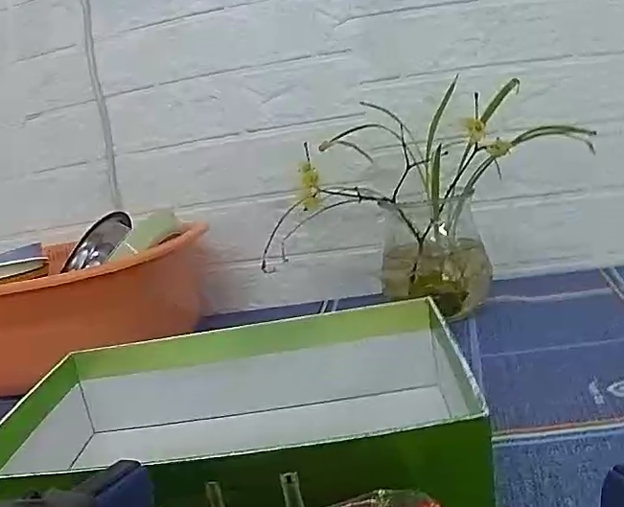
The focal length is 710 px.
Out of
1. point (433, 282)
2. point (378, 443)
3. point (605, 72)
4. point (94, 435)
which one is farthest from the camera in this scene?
point (605, 72)

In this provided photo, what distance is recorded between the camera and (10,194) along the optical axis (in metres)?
0.898

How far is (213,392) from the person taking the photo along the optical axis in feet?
1.720

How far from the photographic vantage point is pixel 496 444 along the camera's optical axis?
16.43 inches

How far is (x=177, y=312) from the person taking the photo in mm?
723

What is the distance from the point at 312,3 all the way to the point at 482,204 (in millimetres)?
300

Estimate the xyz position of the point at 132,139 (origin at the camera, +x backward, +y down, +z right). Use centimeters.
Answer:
(-85.2, -14.0, -22.0)

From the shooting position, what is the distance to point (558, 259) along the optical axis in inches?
31.00

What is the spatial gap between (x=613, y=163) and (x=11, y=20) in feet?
2.526

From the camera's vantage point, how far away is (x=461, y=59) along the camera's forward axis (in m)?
0.763

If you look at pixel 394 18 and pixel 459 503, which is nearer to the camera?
pixel 459 503

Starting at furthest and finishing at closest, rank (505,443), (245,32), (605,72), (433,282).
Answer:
1. (245,32)
2. (605,72)
3. (433,282)
4. (505,443)

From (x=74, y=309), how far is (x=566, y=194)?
0.536m

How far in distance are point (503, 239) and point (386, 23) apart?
0.912 ft

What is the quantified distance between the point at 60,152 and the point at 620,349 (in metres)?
0.695

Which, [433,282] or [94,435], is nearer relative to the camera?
[94,435]

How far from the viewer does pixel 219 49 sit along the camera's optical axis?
31.88 inches

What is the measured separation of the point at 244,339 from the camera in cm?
51.7

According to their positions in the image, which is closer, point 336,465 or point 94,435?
point 336,465

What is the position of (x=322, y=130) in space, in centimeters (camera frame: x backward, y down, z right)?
(-80.8, -14.0, 1.1)

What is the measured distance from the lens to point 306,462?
31.0cm

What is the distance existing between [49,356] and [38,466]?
21.9cm

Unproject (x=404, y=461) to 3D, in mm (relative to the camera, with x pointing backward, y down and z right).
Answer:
(-309, 93, 40)
